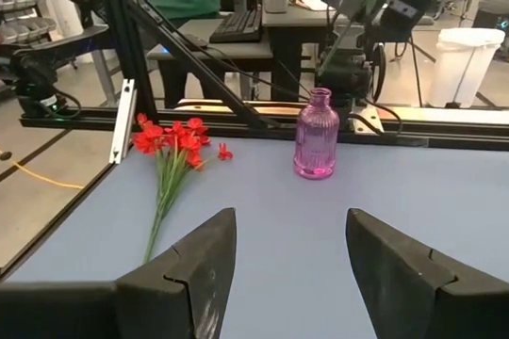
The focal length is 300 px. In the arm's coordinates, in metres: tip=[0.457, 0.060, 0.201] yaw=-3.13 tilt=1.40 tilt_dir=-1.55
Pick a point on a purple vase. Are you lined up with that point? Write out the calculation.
Purple vase: pixel (318, 118)
Where the gripper would land if lowered straight down: below the image
Error right in the image ≈ 0.060 m
Error up in the image ≈ 0.313 m
Image right, in the arm's axes = (cos(yaw), sin(yaw)) = (cos(-3.13), sin(-3.13)) = (-1.000, -0.012)
Image up, in the arm's axes = (-sin(yaw), cos(yaw)) = (0.012, -1.000)
Move = error right × image right + error up × image up = 0.060 × (-1.000, -0.012) + 0.313 × (0.012, -1.000) = (-0.056, -0.314) m
Goal = tip + move = (0.457, 0.060) + (-0.056, -0.314) = (0.401, -0.254) m
Distance to move = √((-0.056)² + (-0.314)²) = 0.319 m
Lined up (within 0.02 m)? 0.319 ≥ 0.02, so no
